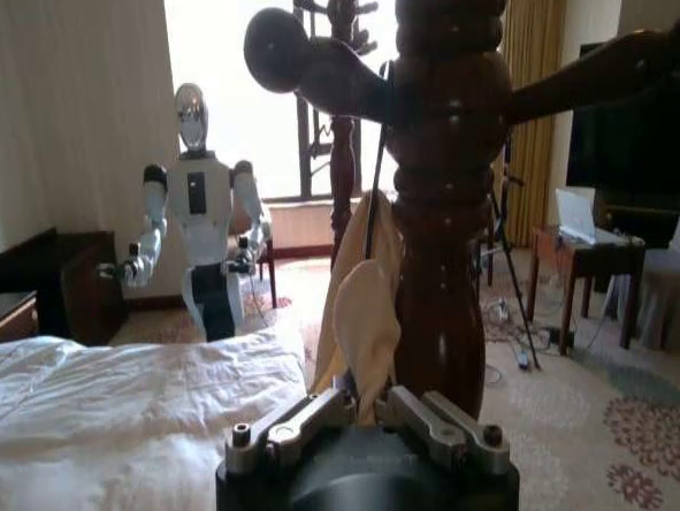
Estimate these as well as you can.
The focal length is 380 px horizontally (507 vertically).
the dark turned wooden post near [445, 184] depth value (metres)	0.264
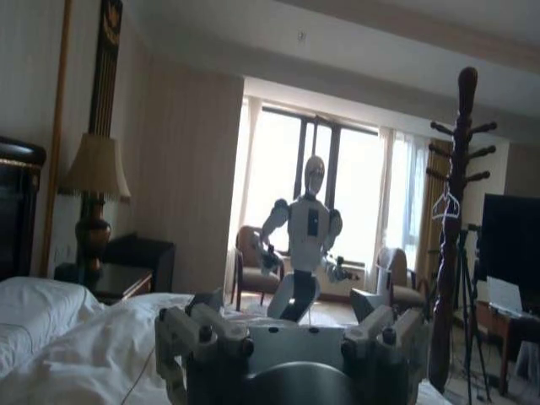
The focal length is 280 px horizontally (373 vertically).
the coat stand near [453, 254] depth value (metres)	1.432
